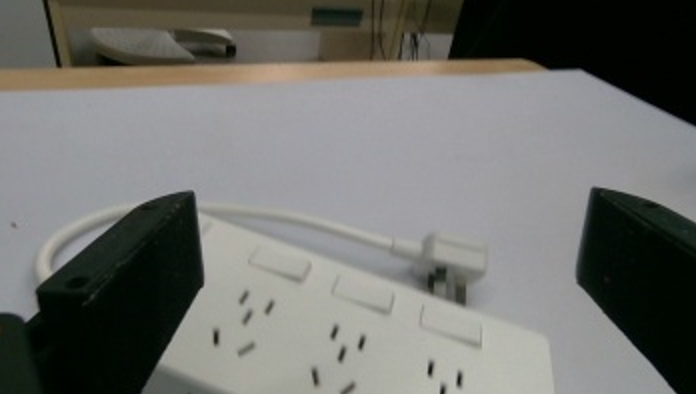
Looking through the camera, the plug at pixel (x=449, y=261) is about 9 inches away.
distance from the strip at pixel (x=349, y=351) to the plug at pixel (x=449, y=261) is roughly 3 inches
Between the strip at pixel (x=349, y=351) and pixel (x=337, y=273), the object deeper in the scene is pixel (x=337, y=273).
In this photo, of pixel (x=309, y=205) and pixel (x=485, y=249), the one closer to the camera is pixel (x=485, y=249).
